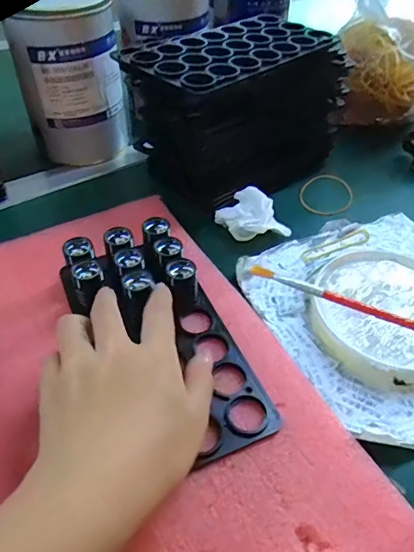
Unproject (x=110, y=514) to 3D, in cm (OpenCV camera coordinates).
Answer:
(-3.8, 9.4, 17.3)

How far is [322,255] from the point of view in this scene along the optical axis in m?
0.40

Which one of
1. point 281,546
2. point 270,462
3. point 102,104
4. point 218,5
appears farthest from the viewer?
point 218,5

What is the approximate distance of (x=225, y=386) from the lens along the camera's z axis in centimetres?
29.3

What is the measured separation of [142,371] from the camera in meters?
0.22

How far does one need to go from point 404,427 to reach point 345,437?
0.146 ft

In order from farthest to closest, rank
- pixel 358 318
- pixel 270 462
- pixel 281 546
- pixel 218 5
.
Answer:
pixel 218 5, pixel 358 318, pixel 270 462, pixel 281 546

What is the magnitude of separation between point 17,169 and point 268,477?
18.55 inches

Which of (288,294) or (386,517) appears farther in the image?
(288,294)

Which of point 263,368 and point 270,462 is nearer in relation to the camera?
point 270,462

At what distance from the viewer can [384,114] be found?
1.852 ft

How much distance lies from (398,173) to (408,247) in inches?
6.01

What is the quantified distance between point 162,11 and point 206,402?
1.455 feet

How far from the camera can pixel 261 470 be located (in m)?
0.26

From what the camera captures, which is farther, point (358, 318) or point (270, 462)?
point (358, 318)

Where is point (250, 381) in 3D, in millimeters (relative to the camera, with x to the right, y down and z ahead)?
(29, 70, 293)

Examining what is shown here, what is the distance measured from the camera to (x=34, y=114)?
1.536 ft

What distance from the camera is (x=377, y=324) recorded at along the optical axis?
327 millimetres

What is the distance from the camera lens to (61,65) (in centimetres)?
41.9

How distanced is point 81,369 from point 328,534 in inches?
6.22

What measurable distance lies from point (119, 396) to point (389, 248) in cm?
29.3

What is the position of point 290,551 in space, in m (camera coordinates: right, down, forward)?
(0.043, 0.143, 0.228)

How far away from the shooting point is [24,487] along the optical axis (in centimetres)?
18.3
